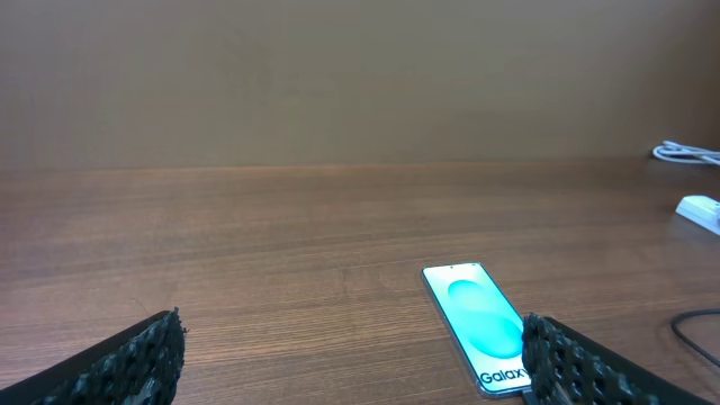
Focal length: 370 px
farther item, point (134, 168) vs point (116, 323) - point (134, 168)
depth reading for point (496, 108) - 64.4 cm
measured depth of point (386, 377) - 27.9 cm
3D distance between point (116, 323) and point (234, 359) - 11.3 cm
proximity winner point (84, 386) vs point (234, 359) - point (84, 386)
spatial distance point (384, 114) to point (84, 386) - 58.0 cm
